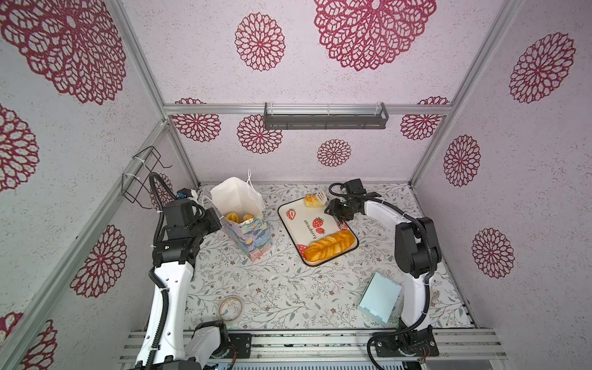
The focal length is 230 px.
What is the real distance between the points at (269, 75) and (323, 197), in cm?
53.7
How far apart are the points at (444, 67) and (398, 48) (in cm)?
20.0
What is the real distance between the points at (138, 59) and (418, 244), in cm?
106.6
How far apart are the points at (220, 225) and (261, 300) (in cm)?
36.3
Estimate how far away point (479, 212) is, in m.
0.851
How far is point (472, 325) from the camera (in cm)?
81.4
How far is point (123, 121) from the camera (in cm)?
75.3
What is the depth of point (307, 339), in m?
0.772
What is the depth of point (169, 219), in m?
0.532
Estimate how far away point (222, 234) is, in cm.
104.0
